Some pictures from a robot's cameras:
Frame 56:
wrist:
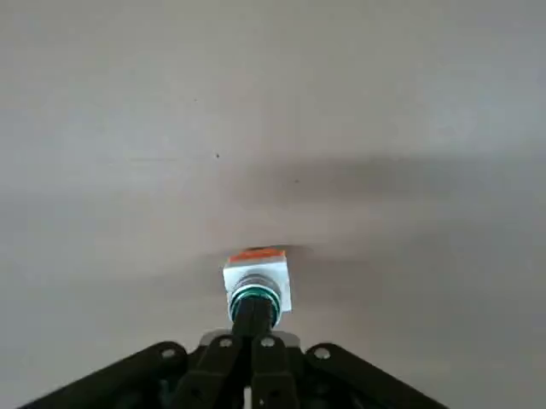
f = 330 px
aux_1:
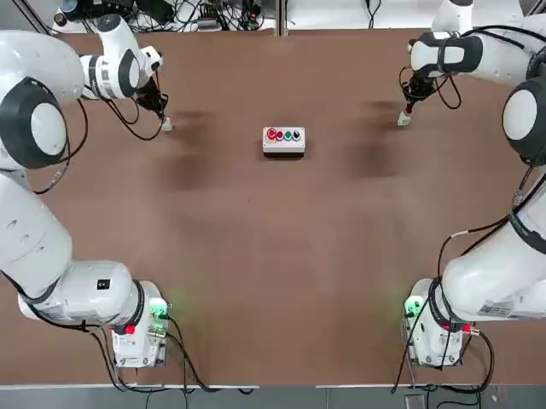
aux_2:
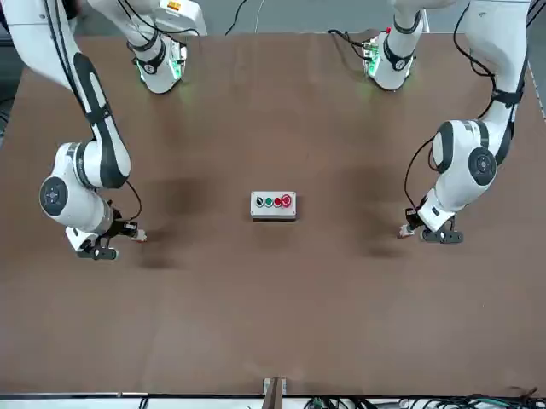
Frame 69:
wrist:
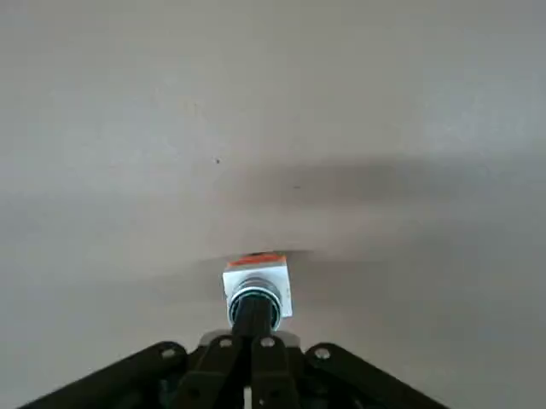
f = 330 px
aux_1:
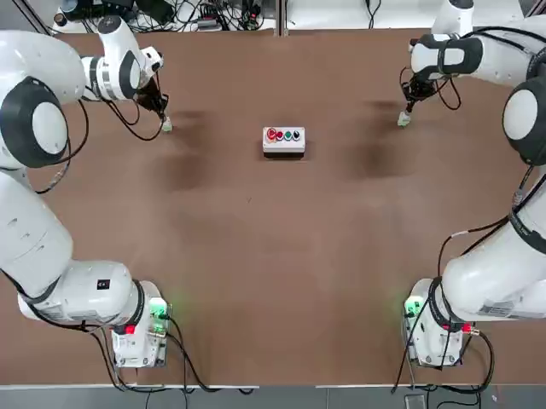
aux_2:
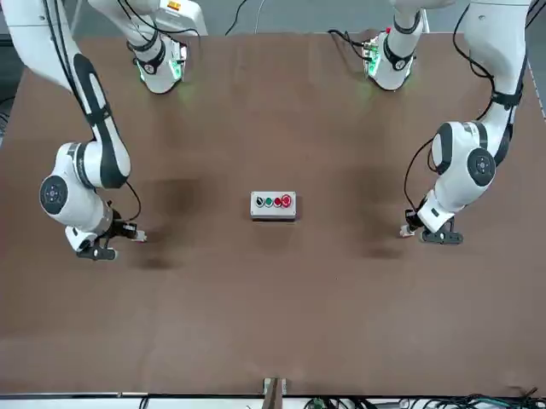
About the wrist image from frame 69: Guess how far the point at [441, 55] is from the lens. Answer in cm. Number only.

20.7

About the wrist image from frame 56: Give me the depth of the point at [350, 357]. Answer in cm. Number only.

10.1

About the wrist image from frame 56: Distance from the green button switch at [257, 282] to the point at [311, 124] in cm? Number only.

10.8

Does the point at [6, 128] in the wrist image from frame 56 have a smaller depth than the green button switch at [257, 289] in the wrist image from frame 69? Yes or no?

No

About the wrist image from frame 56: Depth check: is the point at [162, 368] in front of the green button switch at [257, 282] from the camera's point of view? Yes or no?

Yes

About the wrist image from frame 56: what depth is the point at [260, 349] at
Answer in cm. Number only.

10.5

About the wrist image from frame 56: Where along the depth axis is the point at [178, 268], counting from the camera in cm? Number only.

22.9

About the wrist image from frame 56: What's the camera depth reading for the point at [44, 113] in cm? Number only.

21.3

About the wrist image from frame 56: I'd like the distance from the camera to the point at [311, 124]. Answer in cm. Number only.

21.5

